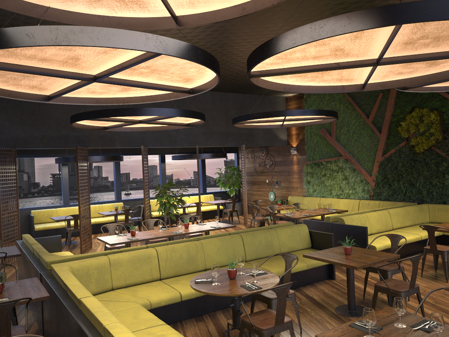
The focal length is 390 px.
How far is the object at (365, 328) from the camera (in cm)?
295.2
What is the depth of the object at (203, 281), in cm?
436.6
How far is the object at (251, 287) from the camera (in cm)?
408.8
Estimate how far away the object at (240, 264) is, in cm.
460.8
